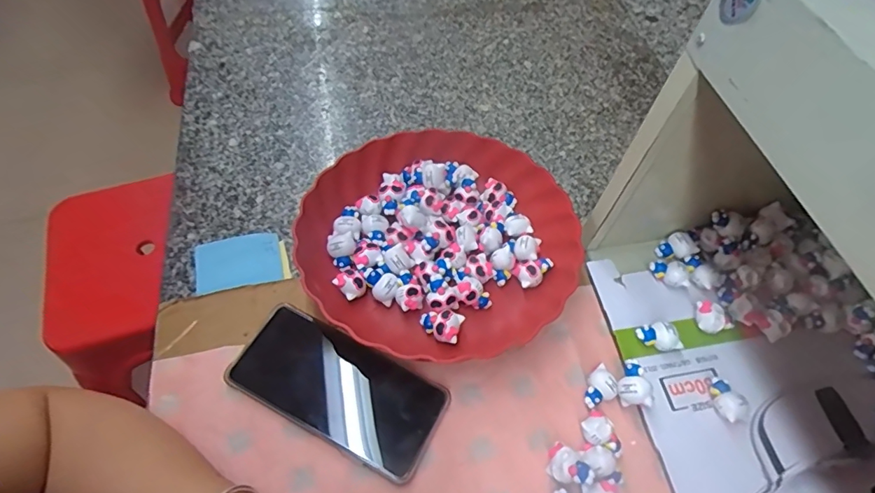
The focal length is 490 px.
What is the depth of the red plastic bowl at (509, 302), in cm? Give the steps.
Edges: (291, 252), (585, 252)
Physical span ≈ 27.4 cm
Span in pixels = 585 − 291 = 294 px
Depth = focal length × physical span / span in pixels = 490 × 27.4 / 294 = 45.7 cm
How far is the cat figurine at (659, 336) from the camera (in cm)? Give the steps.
Edges: (636, 335), (679, 335)
Physical span ≈ 3.6 cm
Span in pixels = 679 − 636 = 43 px
Depth = focal length × physical span / span in pixels = 490 × 3.6 / 43 = 41.0 cm
